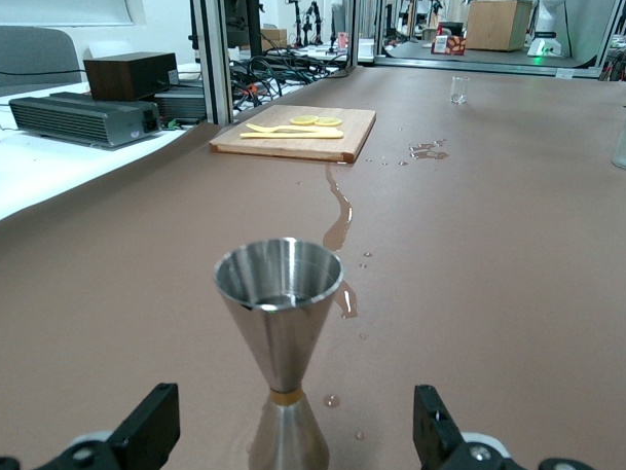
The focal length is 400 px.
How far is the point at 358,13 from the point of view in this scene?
165.6 cm

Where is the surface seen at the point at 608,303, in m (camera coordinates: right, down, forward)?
(0.238, 0.056, 0.312)

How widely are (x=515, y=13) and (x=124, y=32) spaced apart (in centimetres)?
269.6

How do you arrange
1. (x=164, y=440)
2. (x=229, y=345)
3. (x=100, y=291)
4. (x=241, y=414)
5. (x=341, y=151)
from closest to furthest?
(x=164, y=440)
(x=241, y=414)
(x=229, y=345)
(x=100, y=291)
(x=341, y=151)

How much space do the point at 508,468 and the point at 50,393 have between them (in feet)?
0.817

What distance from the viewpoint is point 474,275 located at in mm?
349

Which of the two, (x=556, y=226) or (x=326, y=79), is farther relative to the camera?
(x=326, y=79)

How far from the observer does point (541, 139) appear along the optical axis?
0.755 metres

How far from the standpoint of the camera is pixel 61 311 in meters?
0.302

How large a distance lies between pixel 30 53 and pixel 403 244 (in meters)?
2.210

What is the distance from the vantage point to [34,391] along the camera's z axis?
0.237 metres

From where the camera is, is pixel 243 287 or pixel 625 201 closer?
pixel 243 287

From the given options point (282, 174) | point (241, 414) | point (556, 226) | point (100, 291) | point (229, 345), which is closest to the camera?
point (241, 414)

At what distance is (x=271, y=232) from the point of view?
0.414 metres

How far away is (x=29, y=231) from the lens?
413 mm

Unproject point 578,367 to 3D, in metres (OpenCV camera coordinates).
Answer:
(0.174, 0.087, 0.253)

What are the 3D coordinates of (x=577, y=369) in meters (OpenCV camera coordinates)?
(0.172, 0.088, 0.251)

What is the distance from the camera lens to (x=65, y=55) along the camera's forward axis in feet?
6.617

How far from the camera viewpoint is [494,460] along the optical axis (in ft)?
0.322

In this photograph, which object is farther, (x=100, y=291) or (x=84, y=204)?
(x=84, y=204)

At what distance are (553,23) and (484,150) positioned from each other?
249.8 centimetres

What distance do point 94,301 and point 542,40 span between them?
3051mm

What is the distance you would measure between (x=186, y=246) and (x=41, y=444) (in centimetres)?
20.8
